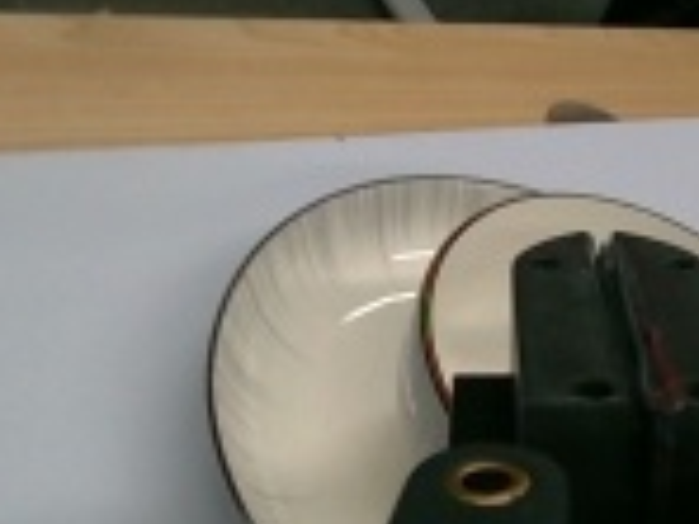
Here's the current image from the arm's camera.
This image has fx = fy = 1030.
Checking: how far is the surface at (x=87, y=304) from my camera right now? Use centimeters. Roughly 29.8 centimeters.
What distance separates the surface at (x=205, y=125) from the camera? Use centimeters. It's 39.8 centimeters away.
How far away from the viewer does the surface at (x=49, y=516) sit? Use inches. I'd say 9.9 inches.
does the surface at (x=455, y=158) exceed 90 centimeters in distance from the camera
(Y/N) N
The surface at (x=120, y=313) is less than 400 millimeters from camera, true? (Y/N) Y
